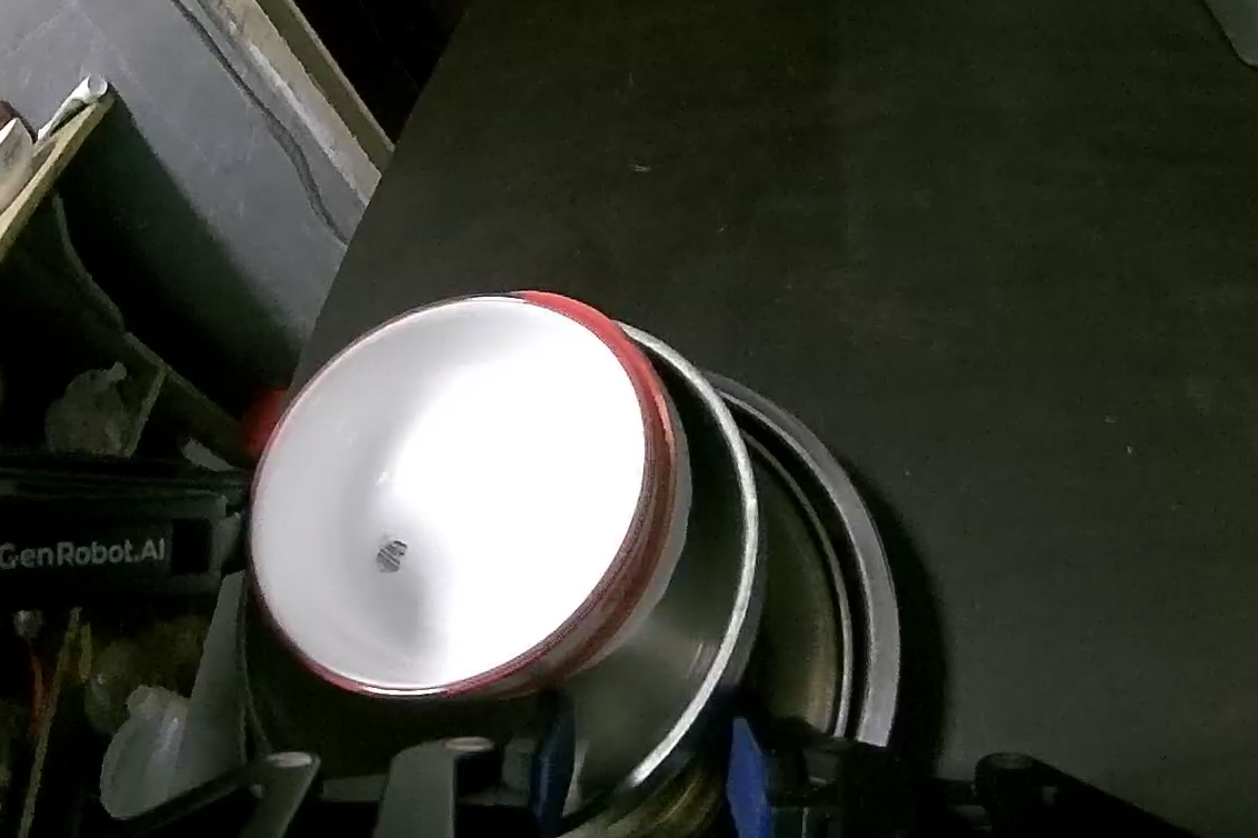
Operator: Could a parallel gripper set to 6 inches close around the white bowl near x=452, y=497?
a) No
b) Yes
Robot: b)
Operator: Please tell me the depth of the white bowl near x=452, y=497 as seen from the camera.
a) 5.8 inches
b) 3.3 inches
Robot: a)
